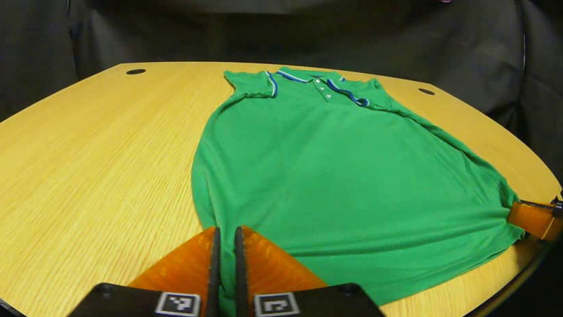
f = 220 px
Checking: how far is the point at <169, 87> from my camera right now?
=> 0.356 m
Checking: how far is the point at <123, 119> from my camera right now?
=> 0.245 m
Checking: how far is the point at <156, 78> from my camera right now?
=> 0.400 m
